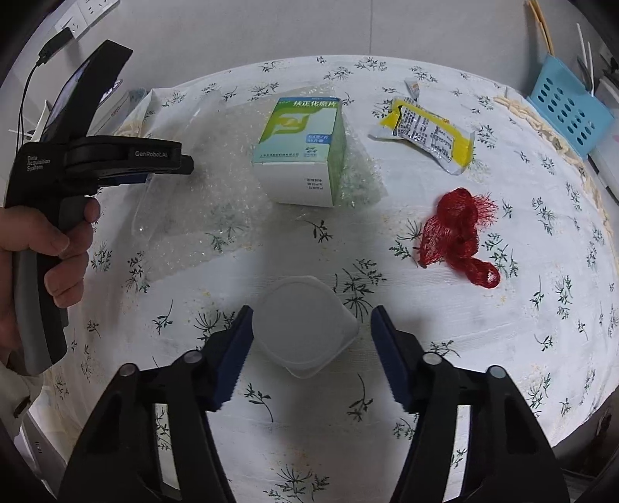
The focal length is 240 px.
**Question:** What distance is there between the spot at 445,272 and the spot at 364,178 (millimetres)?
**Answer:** 98 millimetres

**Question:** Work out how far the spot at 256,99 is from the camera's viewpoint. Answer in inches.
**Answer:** 9.6 inches

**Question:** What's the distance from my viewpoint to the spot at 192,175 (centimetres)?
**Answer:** 20.6 centimetres

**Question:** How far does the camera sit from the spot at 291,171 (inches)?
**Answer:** 5.4 inches

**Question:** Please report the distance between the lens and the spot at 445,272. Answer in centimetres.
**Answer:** 15.3 centimetres

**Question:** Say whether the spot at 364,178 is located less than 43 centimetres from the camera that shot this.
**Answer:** Yes

